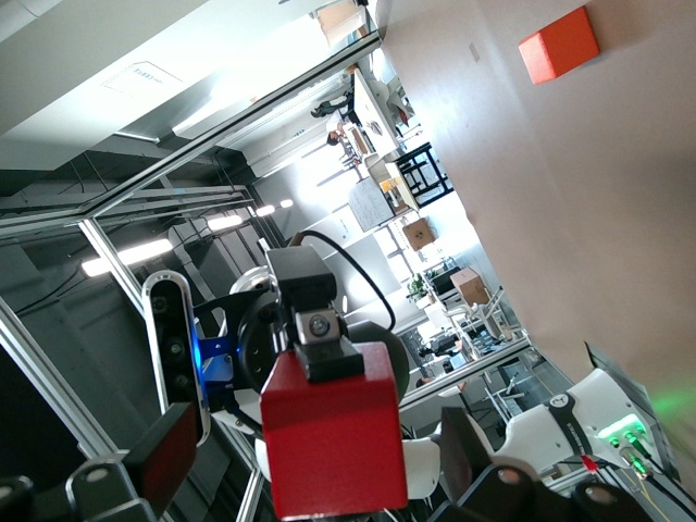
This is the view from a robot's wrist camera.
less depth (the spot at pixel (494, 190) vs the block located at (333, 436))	the block located at (333, 436)
